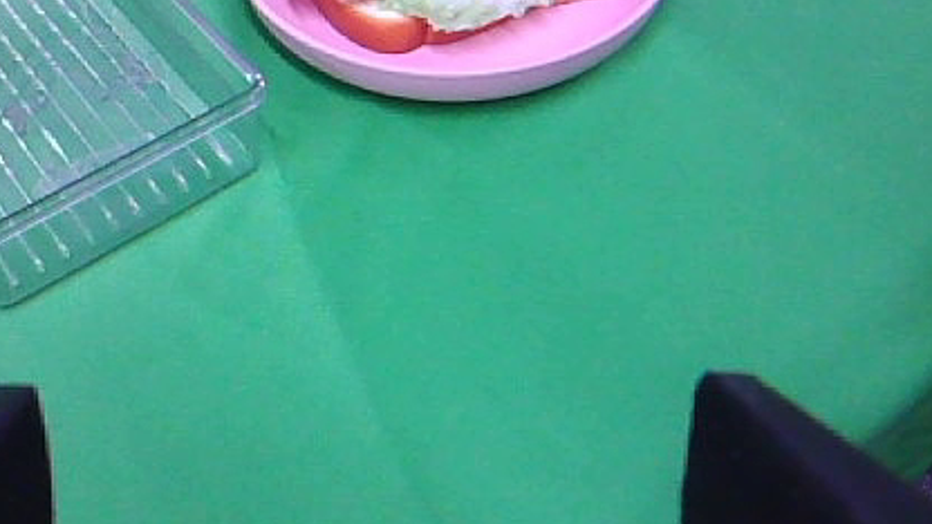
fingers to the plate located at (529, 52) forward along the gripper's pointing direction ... 38 cm.
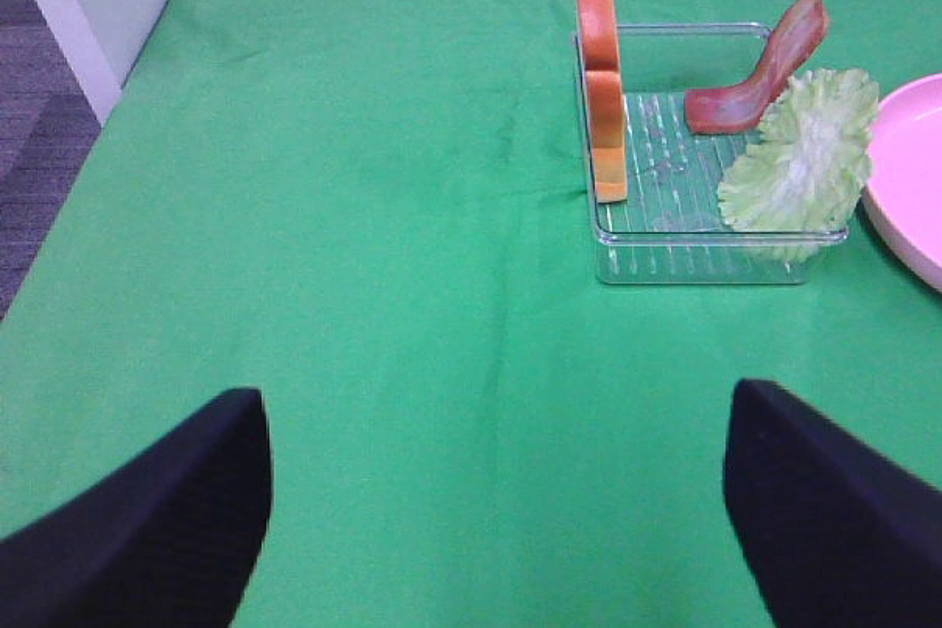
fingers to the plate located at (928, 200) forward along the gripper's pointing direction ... 35 cm.
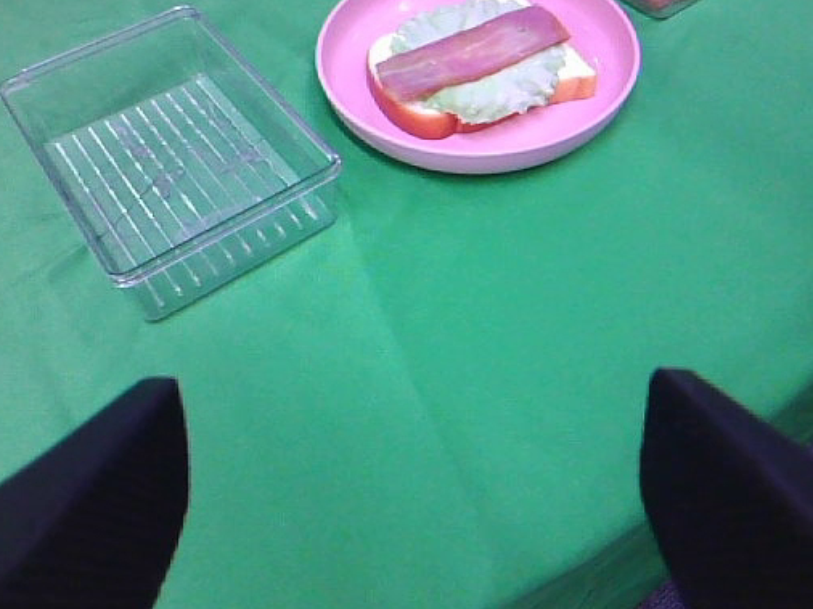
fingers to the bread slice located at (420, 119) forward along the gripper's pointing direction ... 39 cm.
